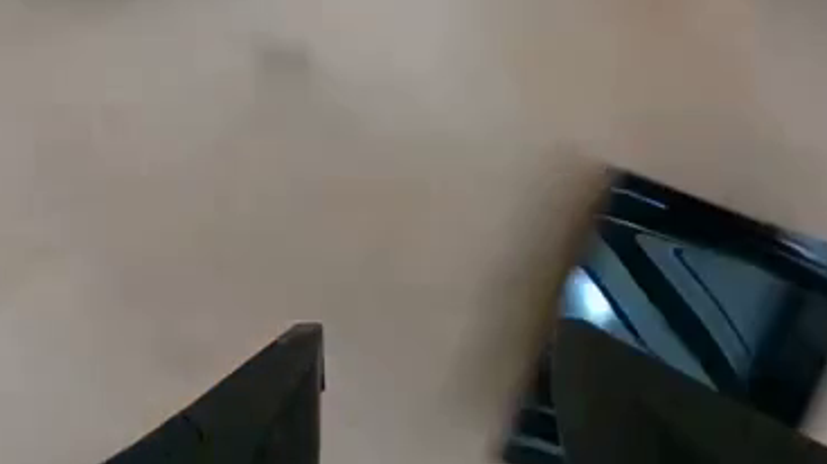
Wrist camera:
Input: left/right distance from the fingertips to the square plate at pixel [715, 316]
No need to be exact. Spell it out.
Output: Right seven centimetres.
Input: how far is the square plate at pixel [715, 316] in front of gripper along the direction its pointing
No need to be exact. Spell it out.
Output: Four centimetres.
